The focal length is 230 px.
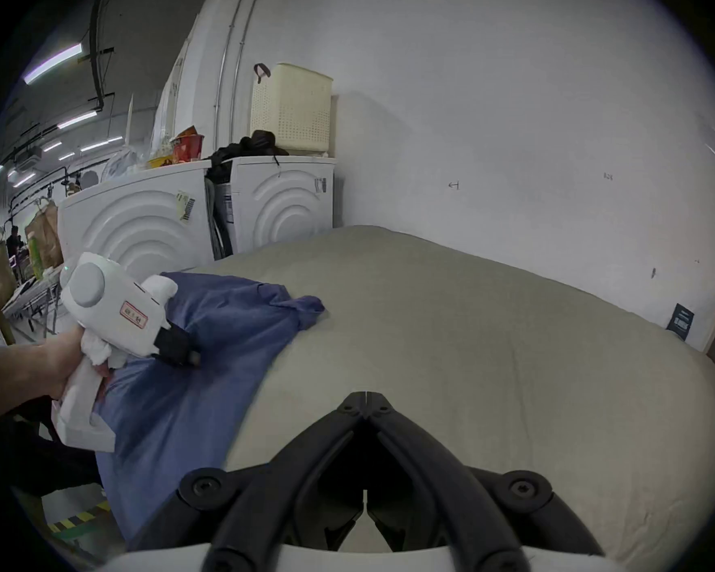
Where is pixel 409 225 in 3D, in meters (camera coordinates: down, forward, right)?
(-0.295, 1.076, 0.248)

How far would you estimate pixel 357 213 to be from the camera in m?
1.250

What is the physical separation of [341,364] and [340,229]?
826 mm

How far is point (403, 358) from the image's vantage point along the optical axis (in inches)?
12.69

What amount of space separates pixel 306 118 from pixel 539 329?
49.30 inches

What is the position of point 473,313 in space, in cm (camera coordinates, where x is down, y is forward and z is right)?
(5.6, 43.7, 24.0)

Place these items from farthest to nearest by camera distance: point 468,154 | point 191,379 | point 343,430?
1. point 468,154
2. point 191,379
3. point 343,430

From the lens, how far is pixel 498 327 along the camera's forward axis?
0.390 metres

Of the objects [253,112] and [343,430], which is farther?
[253,112]

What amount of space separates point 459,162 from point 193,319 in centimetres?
104.0

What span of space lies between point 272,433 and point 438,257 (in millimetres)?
727

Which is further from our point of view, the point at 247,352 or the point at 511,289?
the point at 511,289

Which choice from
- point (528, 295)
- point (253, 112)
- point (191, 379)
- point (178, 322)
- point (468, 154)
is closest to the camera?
point (191, 379)

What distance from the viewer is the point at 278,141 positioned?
87.7 cm

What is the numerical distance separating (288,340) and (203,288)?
29.3 cm

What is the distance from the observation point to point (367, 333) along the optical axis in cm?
37.5

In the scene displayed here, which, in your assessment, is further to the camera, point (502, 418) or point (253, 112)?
point (253, 112)

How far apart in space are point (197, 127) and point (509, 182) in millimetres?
1831

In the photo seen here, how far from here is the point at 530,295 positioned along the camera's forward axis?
0.531 meters

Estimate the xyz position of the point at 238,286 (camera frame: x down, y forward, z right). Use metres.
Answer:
(-0.001, 0.486, -0.273)

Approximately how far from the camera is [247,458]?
0.584 ft

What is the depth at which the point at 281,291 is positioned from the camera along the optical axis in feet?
1.441

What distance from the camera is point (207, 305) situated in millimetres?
412
